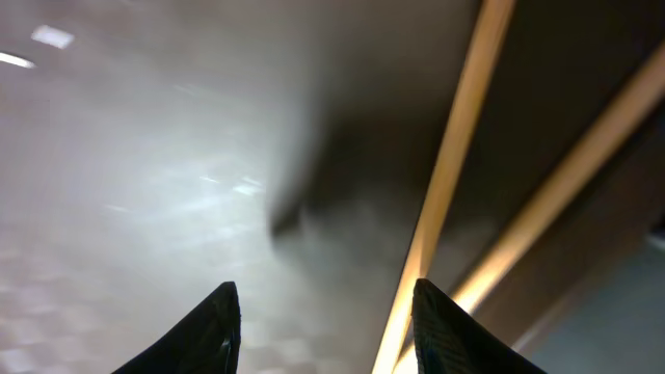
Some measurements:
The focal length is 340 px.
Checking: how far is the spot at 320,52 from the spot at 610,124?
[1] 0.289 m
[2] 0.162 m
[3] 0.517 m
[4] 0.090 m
4
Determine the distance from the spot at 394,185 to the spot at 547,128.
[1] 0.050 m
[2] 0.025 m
1
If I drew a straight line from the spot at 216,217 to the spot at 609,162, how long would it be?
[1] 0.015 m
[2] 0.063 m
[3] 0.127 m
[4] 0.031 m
3
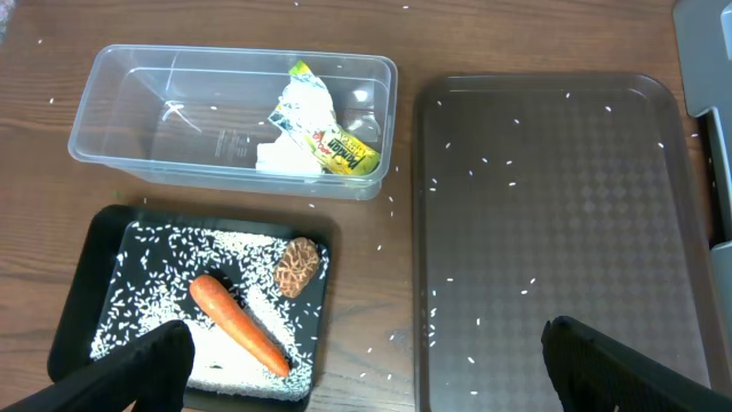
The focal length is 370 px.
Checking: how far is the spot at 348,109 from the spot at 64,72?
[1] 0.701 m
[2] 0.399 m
2
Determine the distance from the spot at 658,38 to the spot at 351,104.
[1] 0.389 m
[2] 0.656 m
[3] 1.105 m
1
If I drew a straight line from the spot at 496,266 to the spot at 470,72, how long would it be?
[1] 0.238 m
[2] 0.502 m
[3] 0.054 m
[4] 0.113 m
1
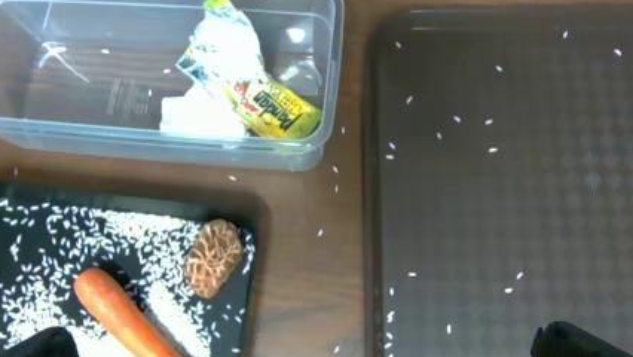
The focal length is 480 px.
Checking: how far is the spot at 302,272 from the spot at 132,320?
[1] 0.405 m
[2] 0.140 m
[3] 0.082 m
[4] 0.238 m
2
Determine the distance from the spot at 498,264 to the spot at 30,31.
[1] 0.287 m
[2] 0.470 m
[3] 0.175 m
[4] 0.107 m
2
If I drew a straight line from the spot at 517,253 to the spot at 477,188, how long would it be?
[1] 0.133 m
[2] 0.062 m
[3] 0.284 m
2
